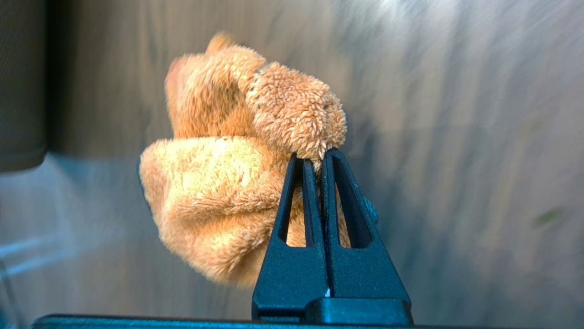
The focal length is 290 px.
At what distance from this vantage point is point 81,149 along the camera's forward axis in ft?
1.097

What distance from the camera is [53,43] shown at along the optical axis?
307mm

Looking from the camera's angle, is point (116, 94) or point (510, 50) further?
point (116, 94)

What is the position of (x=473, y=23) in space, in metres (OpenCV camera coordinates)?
(0.086, -0.068, 0.139)

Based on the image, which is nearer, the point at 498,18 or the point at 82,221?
the point at 498,18

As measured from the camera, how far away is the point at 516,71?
0.134 m

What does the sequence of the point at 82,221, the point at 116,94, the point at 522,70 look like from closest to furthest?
the point at 522,70
the point at 116,94
the point at 82,221

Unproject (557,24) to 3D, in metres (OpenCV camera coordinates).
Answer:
(0.117, -0.062, 0.129)

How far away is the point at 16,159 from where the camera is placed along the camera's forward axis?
0.335m

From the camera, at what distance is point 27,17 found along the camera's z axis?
26.5cm

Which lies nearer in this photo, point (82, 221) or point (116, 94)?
point (116, 94)

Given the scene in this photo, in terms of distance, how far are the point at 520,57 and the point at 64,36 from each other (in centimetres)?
38.3

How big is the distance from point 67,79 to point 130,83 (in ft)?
0.366

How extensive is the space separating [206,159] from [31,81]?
29.4cm

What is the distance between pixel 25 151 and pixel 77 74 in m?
0.124

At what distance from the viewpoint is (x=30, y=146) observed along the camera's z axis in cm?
34.2

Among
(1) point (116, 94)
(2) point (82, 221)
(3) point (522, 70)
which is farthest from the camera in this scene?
(2) point (82, 221)

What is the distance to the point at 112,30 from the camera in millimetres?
257

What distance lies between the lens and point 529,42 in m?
0.135

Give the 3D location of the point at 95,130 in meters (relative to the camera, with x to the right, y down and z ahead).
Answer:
(-0.209, -0.038, 0.309)

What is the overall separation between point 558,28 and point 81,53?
368mm

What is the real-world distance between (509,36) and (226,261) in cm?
16.8

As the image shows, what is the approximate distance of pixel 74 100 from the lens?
1.040ft
